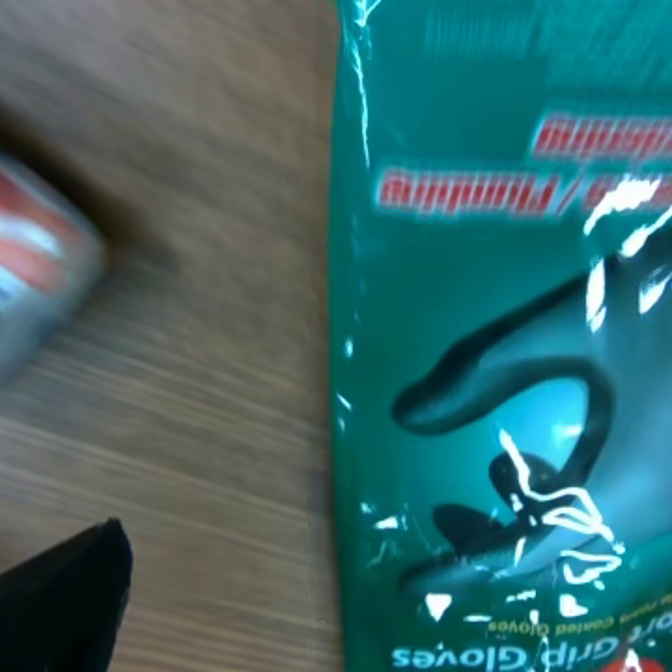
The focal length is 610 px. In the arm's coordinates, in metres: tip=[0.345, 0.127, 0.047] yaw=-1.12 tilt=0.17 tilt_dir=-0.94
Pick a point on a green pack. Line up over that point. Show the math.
Green pack: at (631, 336)
Going straight down, the gripper lands at: (389, 418)
Offset right in the image ≈ 0.048 m
Offset up in the image ≈ 0.021 m
Image right, in the arm's axes = (cos(yaw), sin(yaw)) = (cos(-1.12), sin(-1.12)) = (0.436, -0.900)
Image up, in the arm's axes = (-sin(yaw), cos(yaw)) = (0.900, 0.436)
Move = offset right × image right + offset up × image up = 0.048 × (0.436, -0.900) + 0.021 × (0.900, 0.436) = (0.040, -0.034) m
Goal = tip + move = (0.345, 0.127) + (0.040, -0.034) = (0.385, 0.093) m
Length of the move = √(0.040² + (-0.034)²) = 0.052 m
Lined up already (within 0.02 m)? 0.052 ≥ 0.02, so no
